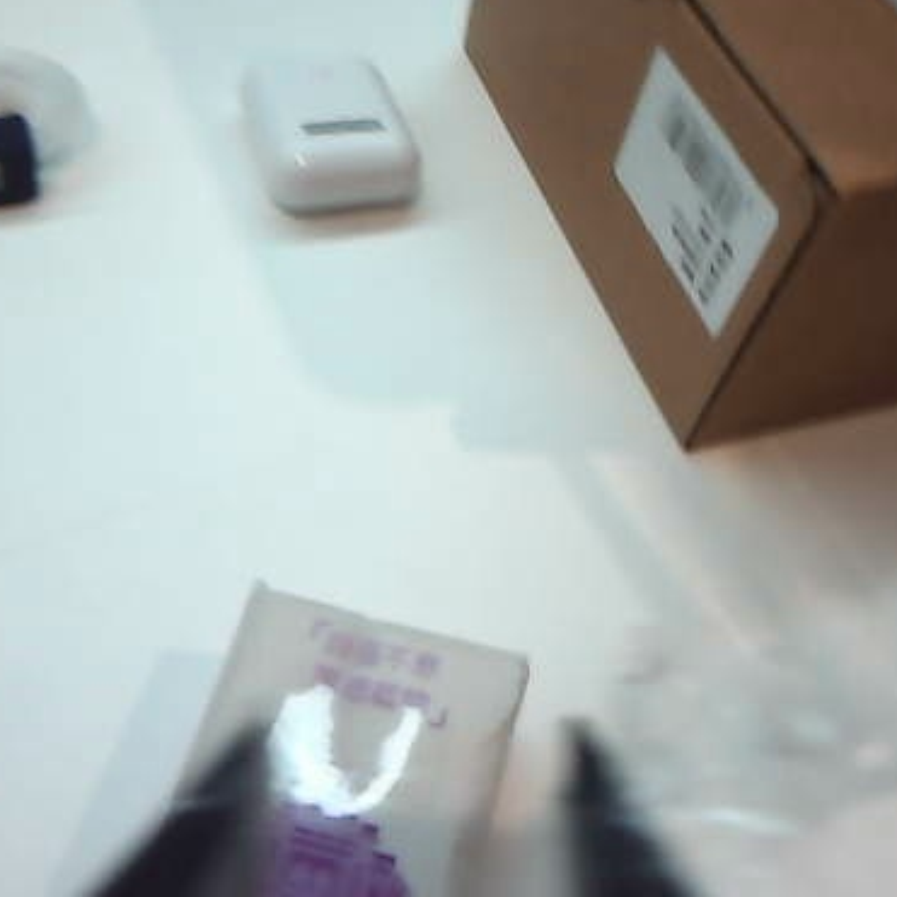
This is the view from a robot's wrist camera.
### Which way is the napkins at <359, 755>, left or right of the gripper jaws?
Left.

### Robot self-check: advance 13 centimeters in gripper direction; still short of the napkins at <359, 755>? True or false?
False.

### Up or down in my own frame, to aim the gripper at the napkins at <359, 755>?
Down.

